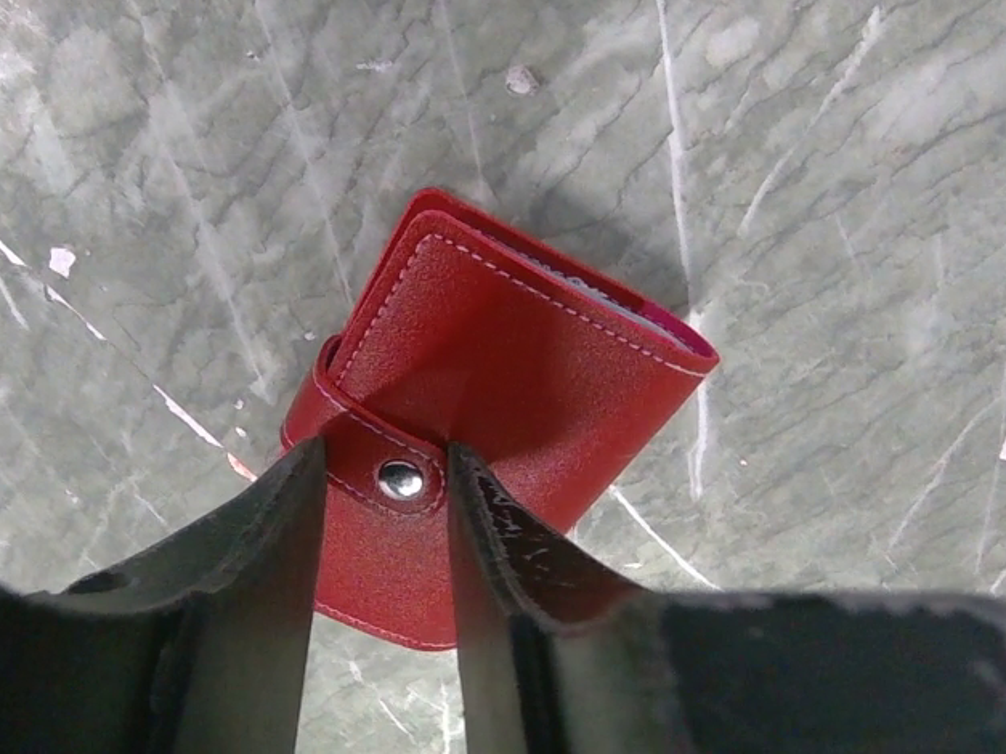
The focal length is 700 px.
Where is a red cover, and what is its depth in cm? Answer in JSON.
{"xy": [499, 352], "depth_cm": 13.4}
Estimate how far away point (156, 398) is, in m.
0.182
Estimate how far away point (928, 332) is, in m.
0.162
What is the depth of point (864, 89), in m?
0.136
